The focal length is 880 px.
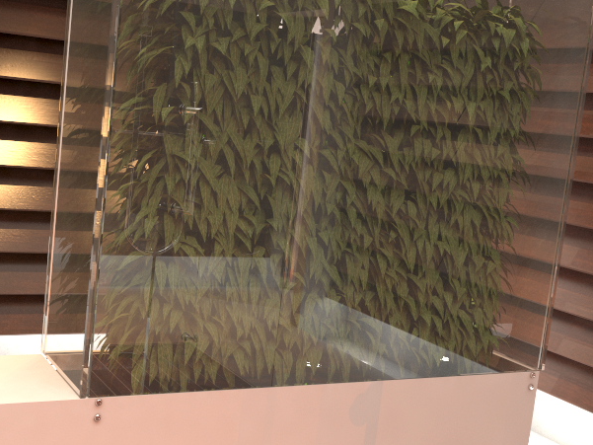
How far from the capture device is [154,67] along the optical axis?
1926 millimetres

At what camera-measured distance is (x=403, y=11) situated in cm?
224

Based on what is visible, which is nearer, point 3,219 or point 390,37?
point 390,37

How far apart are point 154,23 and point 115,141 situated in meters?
0.27

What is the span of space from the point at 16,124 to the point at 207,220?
6.74 feet

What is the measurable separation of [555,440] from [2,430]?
2.97 metres

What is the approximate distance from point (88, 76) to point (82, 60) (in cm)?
7

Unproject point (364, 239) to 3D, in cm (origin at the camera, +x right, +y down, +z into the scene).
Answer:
(18, 4, 230)

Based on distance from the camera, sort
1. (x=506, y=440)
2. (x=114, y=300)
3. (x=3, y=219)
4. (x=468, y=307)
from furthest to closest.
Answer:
(x=3, y=219) → (x=506, y=440) → (x=468, y=307) → (x=114, y=300)

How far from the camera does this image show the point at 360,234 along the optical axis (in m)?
2.29

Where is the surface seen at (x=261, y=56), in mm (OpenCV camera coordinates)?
(-82, -390, 2060)

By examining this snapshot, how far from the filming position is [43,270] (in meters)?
3.91

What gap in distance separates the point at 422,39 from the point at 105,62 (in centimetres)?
85

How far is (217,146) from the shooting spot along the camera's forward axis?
2037mm

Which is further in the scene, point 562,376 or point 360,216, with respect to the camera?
point 562,376

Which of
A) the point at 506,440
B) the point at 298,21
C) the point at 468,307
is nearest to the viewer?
the point at 298,21

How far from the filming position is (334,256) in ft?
7.41

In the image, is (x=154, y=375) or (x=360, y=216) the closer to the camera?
(x=154, y=375)

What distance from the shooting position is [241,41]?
2.03 m

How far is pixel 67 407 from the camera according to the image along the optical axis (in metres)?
1.95

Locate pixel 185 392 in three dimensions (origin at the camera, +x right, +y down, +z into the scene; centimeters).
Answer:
(-27, 41, 210)

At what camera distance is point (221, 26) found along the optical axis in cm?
199

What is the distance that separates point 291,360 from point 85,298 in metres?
0.58
